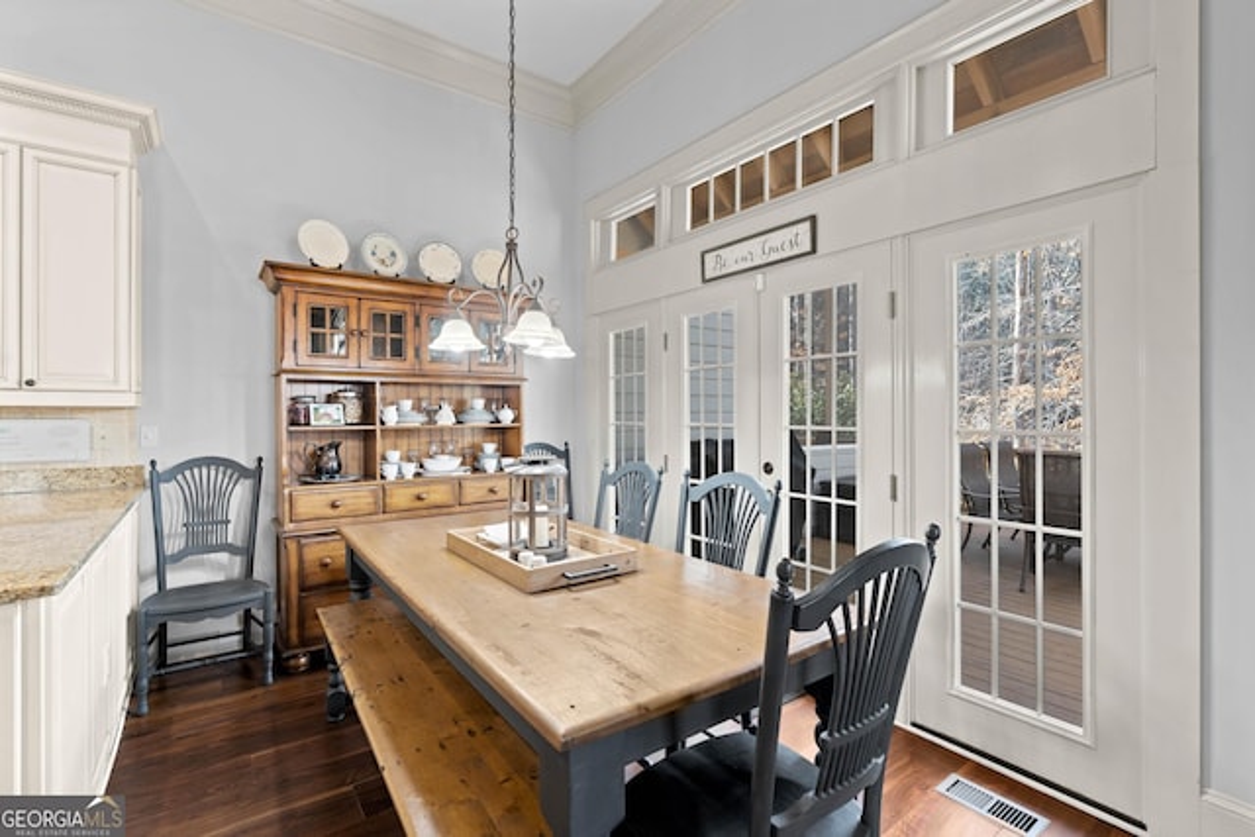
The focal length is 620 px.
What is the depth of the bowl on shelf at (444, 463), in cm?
393.2
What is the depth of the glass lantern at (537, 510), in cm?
209.6
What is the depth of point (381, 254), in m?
3.875
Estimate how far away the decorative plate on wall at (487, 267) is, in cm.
427.0
